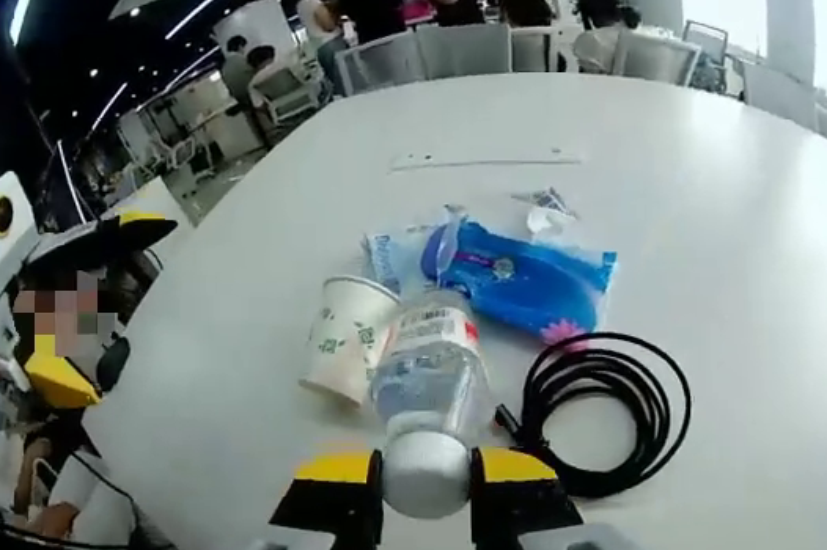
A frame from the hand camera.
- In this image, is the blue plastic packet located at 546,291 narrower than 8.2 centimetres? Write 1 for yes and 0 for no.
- 1
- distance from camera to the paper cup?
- 23.4 centimetres
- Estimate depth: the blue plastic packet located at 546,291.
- 24.5 centimetres
